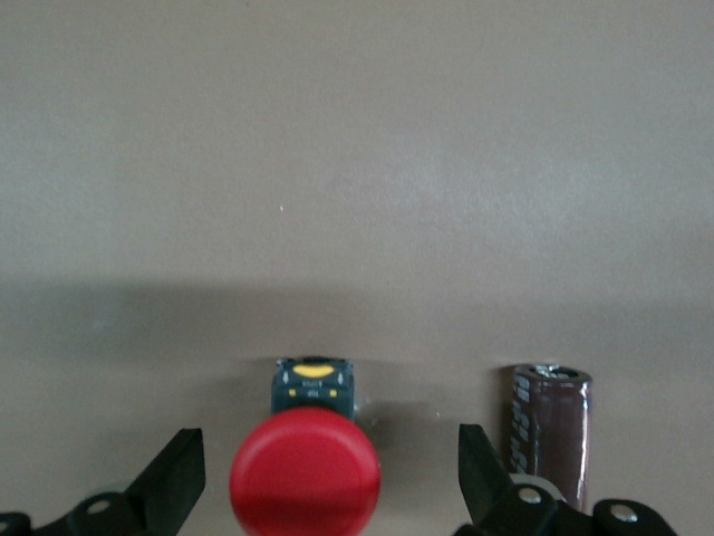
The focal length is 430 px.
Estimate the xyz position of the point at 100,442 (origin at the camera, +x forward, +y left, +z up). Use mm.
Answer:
(178, 108, -70)

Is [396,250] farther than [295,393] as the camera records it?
Yes

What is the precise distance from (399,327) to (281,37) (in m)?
0.131

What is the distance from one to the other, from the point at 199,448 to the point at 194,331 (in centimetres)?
5.0

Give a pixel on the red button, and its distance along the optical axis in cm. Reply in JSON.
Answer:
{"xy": [304, 468], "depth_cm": 10.8}

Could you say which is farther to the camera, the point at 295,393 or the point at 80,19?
the point at 80,19

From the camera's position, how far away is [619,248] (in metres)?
0.192

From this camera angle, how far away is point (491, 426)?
0.191 metres

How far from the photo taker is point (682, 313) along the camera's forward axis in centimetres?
19.6

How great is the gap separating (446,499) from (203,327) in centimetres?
13.0

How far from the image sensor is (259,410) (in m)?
0.183

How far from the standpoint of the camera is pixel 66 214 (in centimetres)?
17.3

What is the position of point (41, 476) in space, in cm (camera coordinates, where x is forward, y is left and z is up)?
(17.6, 13.1, -8.4)

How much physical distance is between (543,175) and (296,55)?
4.62 inches

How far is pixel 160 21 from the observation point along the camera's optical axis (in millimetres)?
173

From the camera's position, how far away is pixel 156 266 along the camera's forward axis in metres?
0.177

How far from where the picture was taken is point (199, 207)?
0.177 m

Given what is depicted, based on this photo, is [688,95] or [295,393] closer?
[295,393]
